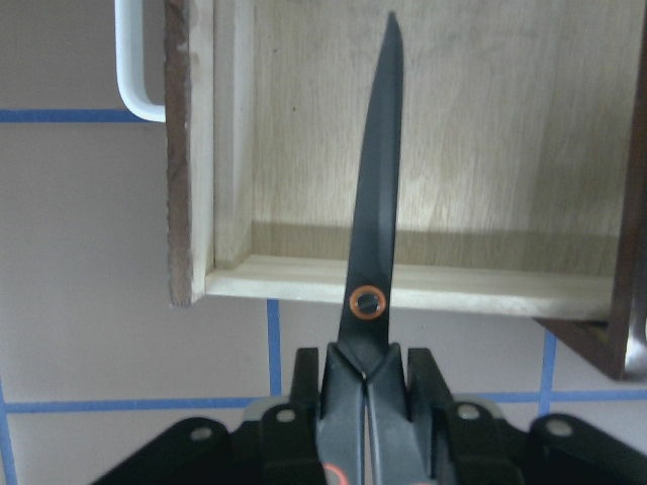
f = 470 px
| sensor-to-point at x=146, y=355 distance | 38.8 cm. |
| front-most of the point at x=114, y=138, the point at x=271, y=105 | The point at x=271, y=105. |
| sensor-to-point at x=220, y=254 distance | 22.7 cm. |
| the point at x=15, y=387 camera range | 39.0 cm. |
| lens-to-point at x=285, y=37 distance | 24.3 cm. |
